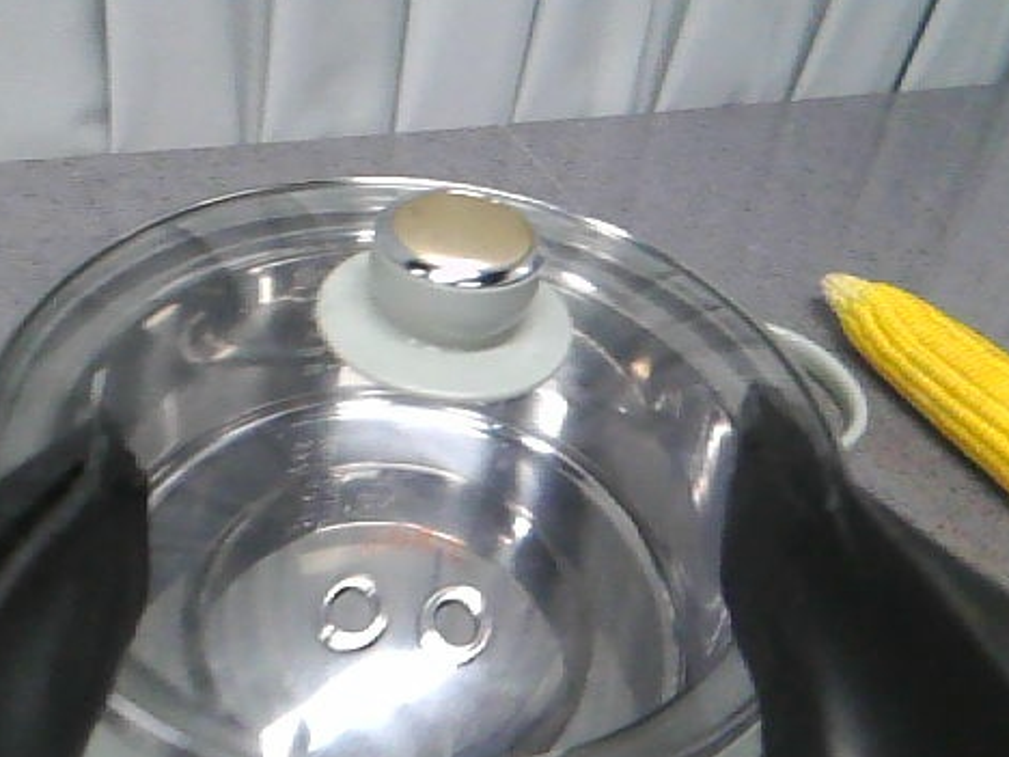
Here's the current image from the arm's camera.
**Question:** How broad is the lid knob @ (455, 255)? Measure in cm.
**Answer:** To fit around the lid knob @ (455, 255), the fingers should spread 4.3 cm.

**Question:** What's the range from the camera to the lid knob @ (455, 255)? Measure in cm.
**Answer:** From the viewpoint of this photo, the lid knob @ (455, 255) is 26.3 cm away.

